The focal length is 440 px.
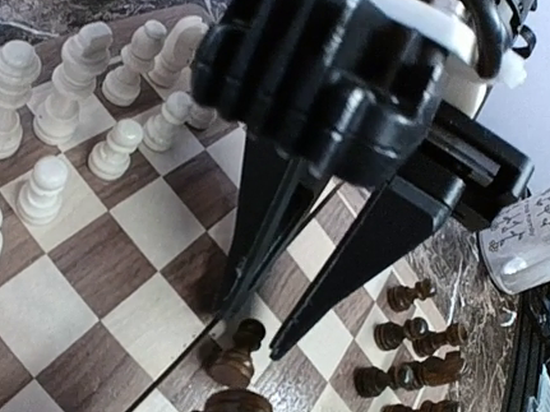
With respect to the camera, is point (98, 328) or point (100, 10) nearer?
point (98, 328)

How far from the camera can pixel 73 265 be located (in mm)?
138

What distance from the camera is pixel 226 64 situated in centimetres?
5.9

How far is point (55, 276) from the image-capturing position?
13.2cm

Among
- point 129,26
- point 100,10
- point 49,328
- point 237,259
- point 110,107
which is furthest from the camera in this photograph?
point 100,10

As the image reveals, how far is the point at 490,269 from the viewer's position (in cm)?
41.0

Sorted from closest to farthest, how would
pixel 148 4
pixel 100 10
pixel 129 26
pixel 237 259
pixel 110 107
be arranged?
pixel 237 259 → pixel 110 107 → pixel 129 26 → pixel 100 10 → pixel 148 4

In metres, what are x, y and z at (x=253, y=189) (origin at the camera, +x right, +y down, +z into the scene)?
(-0.007, -0.005, 0.142)

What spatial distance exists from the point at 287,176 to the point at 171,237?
58mm

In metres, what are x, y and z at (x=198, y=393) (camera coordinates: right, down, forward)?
(-0.027, 0.067, 0.146)

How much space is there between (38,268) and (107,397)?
0.05 metres

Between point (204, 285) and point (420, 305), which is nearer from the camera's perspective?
point (204, 285)

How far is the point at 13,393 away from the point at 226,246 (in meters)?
0.10

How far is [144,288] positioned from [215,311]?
0.03 metres

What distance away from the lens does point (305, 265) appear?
0.685ft

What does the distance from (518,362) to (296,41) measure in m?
0.47

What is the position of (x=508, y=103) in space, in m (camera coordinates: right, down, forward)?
(0.384, -0.170, 0.639)

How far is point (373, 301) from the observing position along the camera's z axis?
0.23 meters

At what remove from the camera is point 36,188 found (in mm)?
120

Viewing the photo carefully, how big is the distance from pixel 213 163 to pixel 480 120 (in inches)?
24.43

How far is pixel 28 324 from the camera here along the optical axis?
119 mm

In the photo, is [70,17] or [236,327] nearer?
[236,327]

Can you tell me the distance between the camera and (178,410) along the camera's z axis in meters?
0.14
